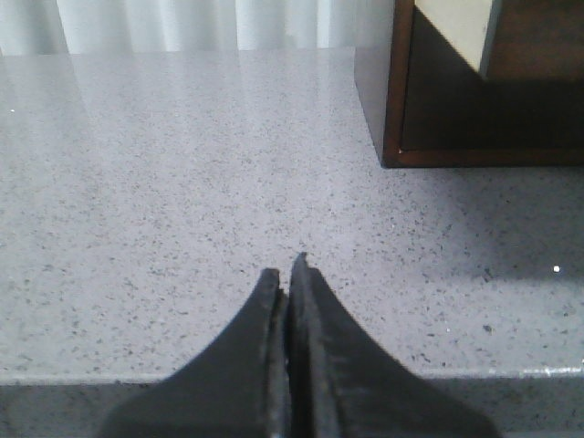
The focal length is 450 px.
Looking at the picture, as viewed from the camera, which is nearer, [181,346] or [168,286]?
[181,346]

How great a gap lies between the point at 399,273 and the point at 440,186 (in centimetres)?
10.1

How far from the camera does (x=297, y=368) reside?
0.09m

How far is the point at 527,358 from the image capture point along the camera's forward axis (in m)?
0.18

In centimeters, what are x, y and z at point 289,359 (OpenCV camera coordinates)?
(-0.1, 3.6, 10.0)

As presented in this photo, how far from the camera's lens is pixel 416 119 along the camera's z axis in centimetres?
31.8

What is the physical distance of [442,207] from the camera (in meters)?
0.29

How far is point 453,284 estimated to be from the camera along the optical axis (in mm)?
224

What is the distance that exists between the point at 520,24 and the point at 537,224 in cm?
15.8

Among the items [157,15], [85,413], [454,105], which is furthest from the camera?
[157,15]

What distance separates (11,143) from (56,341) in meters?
0.28

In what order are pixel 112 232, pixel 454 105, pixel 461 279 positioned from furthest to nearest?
pixel 454 105 → pixel 112 232 → pixel 461 279

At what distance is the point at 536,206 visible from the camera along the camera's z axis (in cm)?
28.4

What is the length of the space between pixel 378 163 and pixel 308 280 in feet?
0.82

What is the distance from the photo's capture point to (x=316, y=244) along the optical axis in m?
0.26

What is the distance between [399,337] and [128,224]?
17.7 centimetres

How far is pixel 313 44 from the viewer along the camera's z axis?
0.72 metres

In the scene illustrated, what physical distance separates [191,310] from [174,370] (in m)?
0.03

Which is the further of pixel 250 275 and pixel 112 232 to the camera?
pixel 112 232

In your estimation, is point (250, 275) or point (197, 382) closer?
point (197, 382)

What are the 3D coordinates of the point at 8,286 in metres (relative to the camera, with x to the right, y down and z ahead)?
(-0.147, 0.046, 0.233)

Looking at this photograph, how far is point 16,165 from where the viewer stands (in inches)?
14.35

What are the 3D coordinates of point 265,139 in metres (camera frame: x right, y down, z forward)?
(-0.025, -0.053, 0.396)
